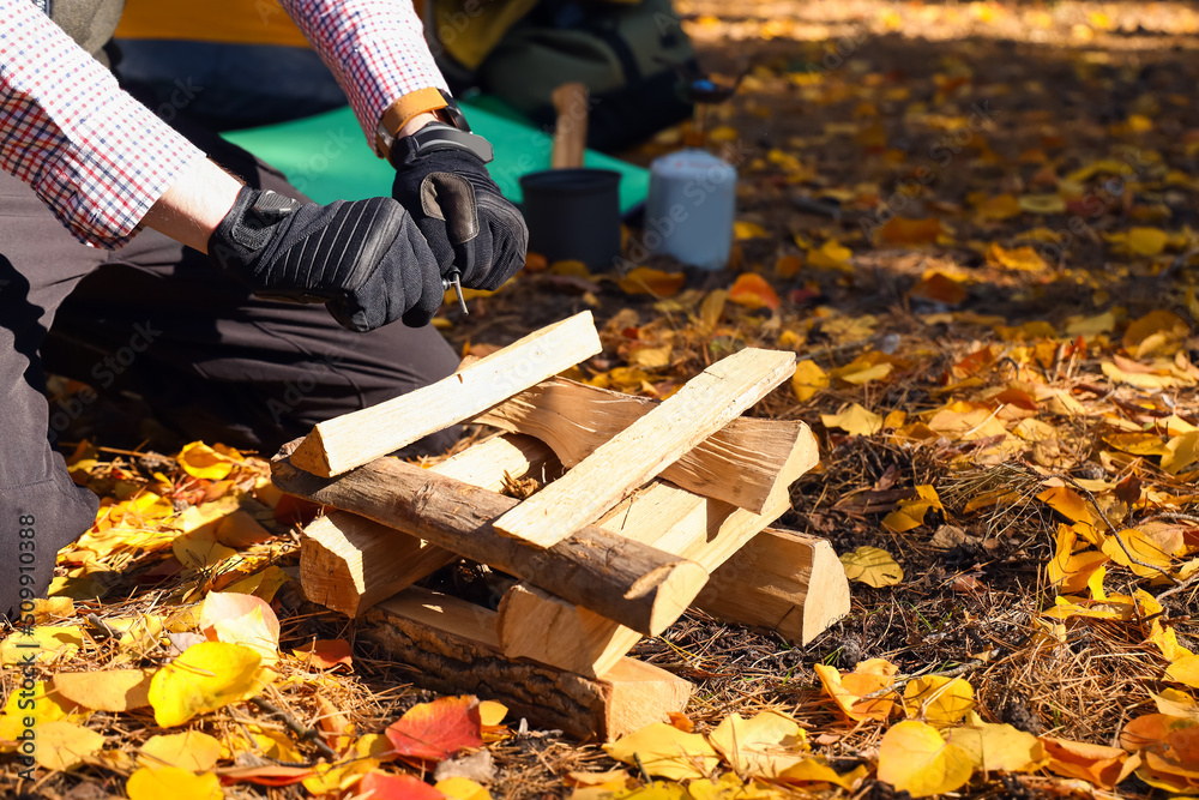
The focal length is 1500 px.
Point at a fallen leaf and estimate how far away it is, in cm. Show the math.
Position in the image: (666, 752)
Opposite edges: (604, 745), (719, 759)
Apparent span = sqrt((719 - 604)**2 + (759 - 745)**2) = 116 px
True span ~ 7.2 cm
Distance = focal length * true span / apparent span = 1500 * 7.2 / 116 = 93.1 cm
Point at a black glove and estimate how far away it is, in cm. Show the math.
Position in the image: (331, 258)
Opposite edges: (216, 229), (439, 284)
Apparent span = sqrt((439 - 216)**2 + (284 - 229)**2) = 230 px
True span ~ 15.5 cm
Distance = focal length * true span / apparent span = 1500 * 15.5 / 230 = 101.1 cm
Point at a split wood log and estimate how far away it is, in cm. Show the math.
Position in the image: (473, 537)
Opposite edges: (275, 458), (688, 602)
Apparent span = sqrt((688 - 275)**2 + (602 - 458)**2) = 437 px
True span ~ 27.0 cm
Distance = focal length * true span / apparent span = 1500 * 27.0 / 437 = 92.7 cm
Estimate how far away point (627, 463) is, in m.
0.96
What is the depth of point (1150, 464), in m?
1.23
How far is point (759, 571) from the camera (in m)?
1.06
